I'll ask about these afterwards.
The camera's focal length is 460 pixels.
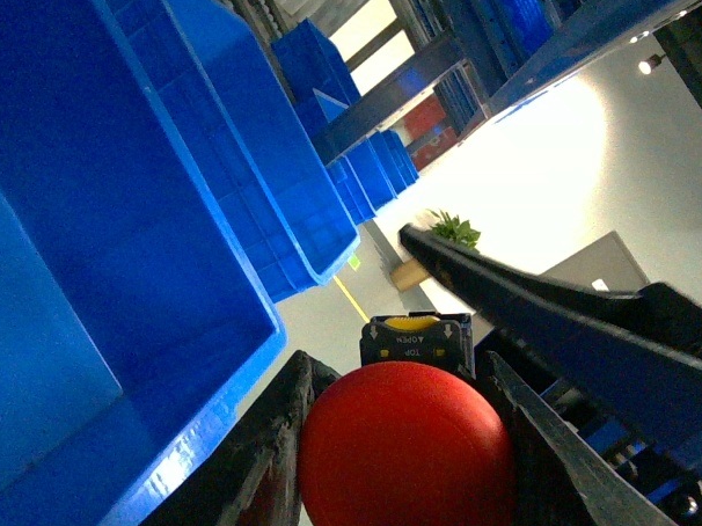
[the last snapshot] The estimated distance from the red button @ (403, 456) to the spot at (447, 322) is 0.034 m.
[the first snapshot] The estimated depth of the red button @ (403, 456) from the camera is 0.074 m.
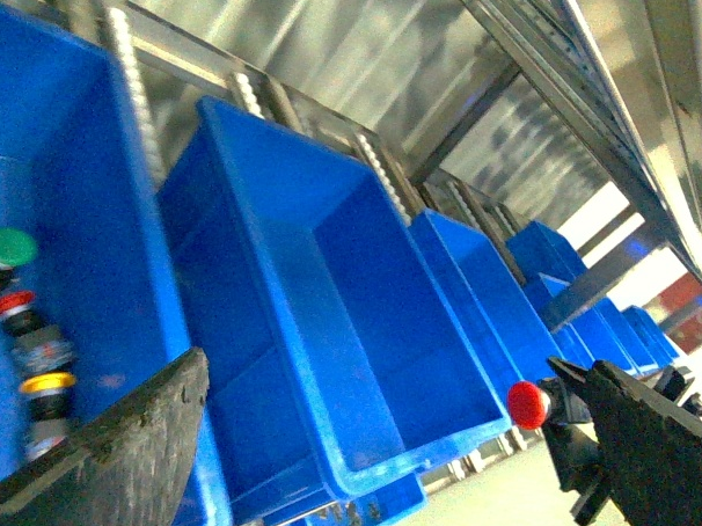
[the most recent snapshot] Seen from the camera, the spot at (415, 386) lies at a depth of 0.668 m.
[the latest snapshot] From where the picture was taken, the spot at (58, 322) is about 0.398 m away.
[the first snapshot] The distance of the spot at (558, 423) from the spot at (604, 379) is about 0.052 m.
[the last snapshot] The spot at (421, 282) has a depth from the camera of 0.698 m.
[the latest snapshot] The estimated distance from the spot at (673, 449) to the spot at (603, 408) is 0.018 m.
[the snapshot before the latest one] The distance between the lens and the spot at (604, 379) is 0.118 m.
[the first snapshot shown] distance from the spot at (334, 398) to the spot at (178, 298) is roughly 0.316 m
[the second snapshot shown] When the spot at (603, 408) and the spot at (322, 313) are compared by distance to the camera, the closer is the spot at (603, 408).
